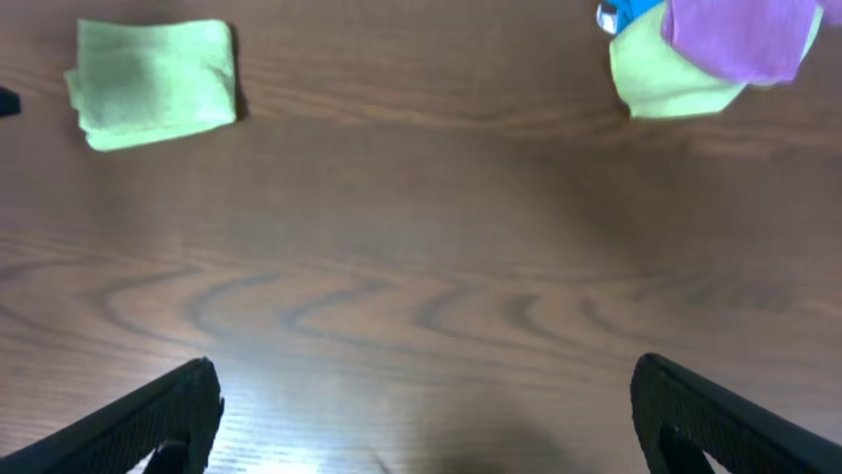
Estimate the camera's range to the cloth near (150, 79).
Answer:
443 millimeters
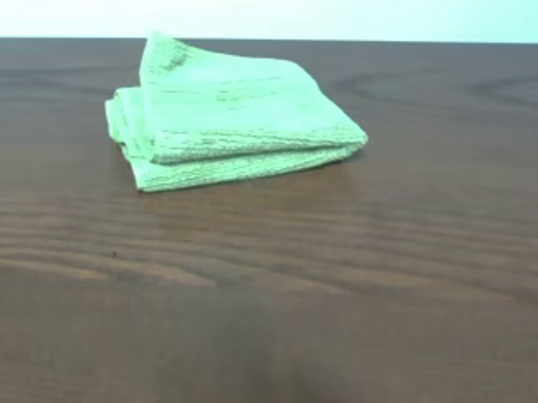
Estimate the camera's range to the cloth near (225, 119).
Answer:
373 millimeters
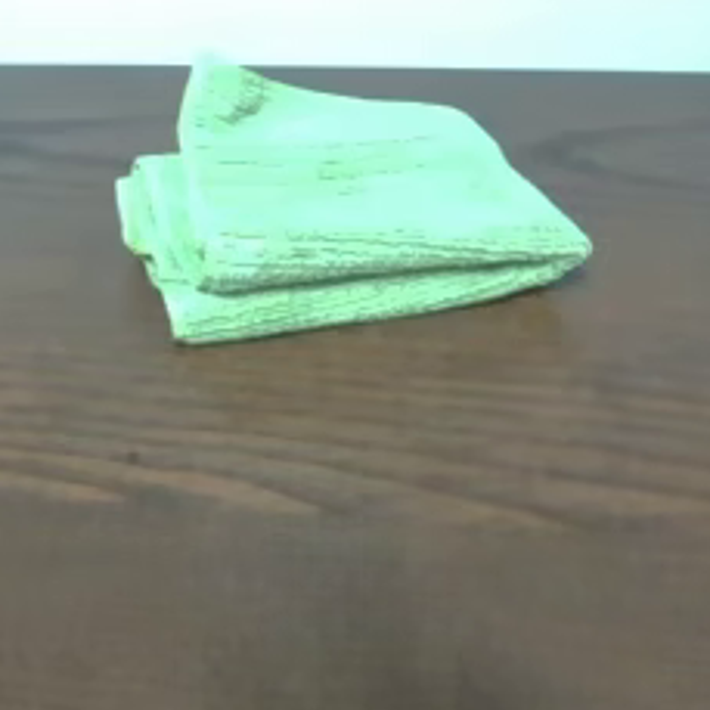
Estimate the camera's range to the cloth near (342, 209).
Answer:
375 millimeters
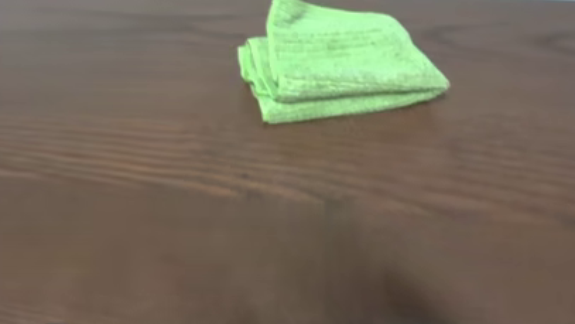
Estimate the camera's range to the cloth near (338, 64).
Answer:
384 millimeters
